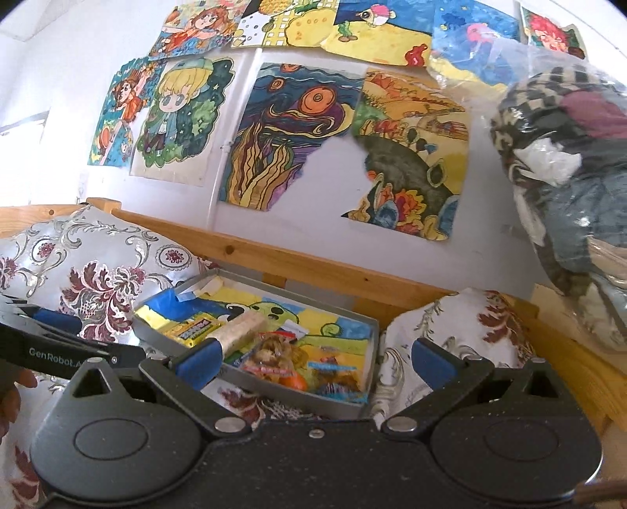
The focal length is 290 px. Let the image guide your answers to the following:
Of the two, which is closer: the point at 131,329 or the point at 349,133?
the point at 131,329

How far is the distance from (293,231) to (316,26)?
20.59 inches

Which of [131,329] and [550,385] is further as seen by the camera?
[131,329]

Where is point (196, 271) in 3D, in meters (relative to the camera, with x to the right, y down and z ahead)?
(-0.239, 0.004, 0.546)

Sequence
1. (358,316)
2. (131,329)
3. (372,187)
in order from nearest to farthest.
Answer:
(131,329) → (358,316) → (372,187)

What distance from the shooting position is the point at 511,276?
572mm

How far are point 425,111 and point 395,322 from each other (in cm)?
46.0

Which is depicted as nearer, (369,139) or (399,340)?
(399,340)

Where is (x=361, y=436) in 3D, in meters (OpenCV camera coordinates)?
(0.009, 0.034, 0.053)

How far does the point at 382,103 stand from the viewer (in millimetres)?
562

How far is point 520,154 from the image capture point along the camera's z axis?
0.347 meters

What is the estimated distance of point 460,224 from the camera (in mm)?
578

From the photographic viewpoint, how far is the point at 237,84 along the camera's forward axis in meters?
0.597

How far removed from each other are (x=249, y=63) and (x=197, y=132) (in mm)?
220

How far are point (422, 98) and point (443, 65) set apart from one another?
0.104 metres

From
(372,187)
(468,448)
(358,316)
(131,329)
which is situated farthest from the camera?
(372,187)

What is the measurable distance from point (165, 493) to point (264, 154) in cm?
66.0

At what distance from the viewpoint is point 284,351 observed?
0.388 meters

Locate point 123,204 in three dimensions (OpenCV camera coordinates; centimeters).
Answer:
(-55.0, -18.5, 68.3)

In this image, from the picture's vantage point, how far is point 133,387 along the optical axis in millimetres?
69

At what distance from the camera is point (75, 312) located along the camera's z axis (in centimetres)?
33.6

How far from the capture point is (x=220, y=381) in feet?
1.128

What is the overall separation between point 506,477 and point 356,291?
1.735 ft
